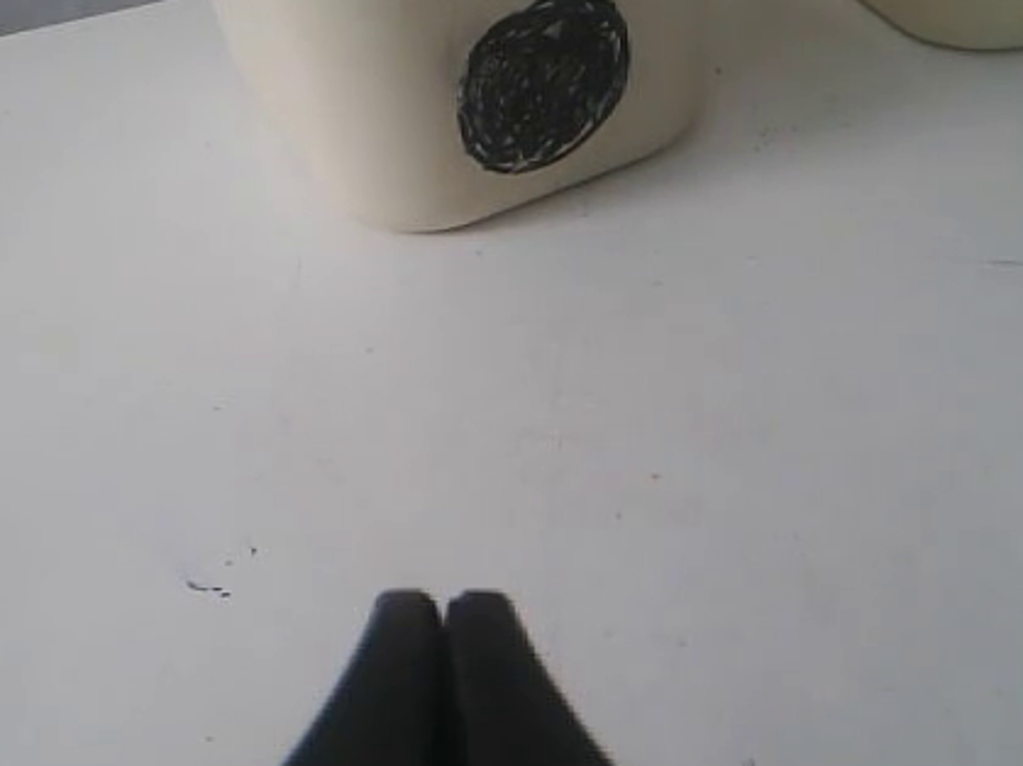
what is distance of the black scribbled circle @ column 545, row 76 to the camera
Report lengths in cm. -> 41.9 cm
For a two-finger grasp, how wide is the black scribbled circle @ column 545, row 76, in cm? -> 6.7 cm
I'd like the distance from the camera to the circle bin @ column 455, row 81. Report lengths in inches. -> 16.0 in
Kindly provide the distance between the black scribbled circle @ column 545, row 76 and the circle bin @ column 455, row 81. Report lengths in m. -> 0.034 m
